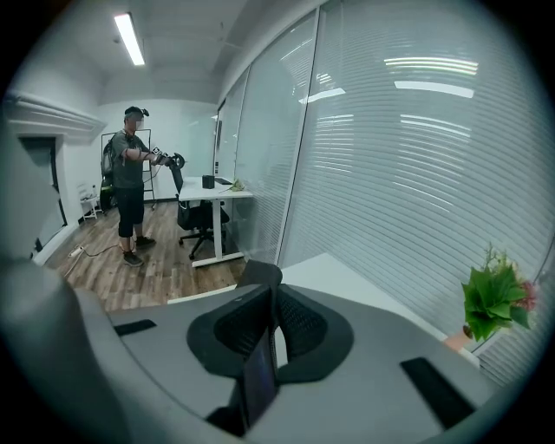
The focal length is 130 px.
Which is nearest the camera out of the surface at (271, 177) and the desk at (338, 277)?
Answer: the desk at (338, 277)
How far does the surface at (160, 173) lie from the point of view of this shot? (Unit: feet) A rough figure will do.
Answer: 8 feet
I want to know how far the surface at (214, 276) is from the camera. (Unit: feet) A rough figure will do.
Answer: 4 feet
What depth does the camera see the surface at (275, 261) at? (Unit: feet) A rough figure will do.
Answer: 3 feet
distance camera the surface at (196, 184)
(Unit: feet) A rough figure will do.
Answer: 4 feet
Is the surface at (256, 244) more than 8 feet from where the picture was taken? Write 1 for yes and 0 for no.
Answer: 0
